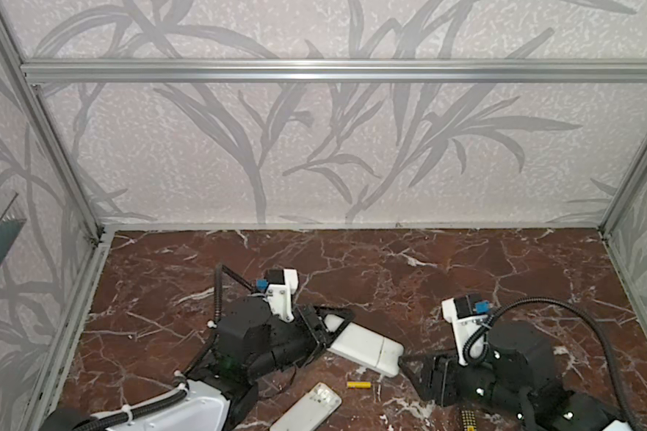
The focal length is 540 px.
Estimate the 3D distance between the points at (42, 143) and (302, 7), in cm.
57.5
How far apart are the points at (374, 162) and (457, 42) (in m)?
0.298
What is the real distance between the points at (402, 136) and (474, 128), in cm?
14.7
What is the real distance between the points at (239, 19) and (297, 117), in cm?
21.7
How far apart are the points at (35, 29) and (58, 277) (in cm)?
49.1
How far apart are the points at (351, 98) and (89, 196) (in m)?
0.624
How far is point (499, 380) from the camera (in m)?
0.643
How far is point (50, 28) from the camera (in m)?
0.930
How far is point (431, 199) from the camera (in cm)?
124.3
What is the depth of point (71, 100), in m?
1.031
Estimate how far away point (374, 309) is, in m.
1.108
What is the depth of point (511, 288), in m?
1.146
